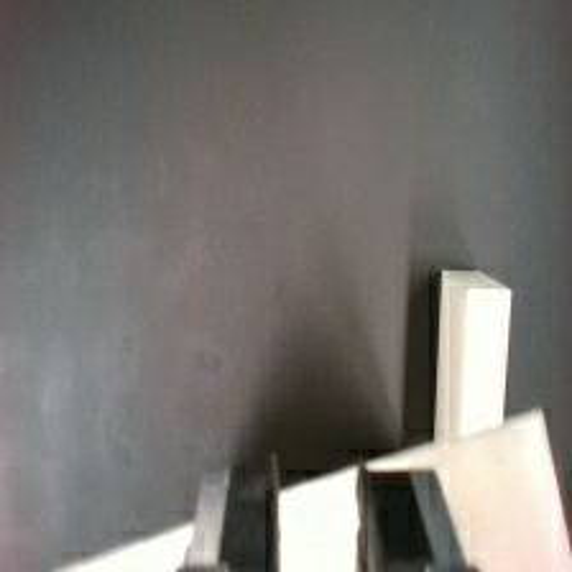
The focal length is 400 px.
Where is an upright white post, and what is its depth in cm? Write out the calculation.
Pixel: (473, 353)
Endpoints: (438, 355), (507, 358)
Size in the image = √((507 - 438)² + (358 - 355)²) = 69 px
Real size ≈ 3.3 cm
Distance from the camera = focal length × real size / size in the image = 400 × 3.3 / 69 = 19.1 cm
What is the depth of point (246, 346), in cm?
21.6
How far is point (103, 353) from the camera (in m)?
0.213
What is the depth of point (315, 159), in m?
0.208
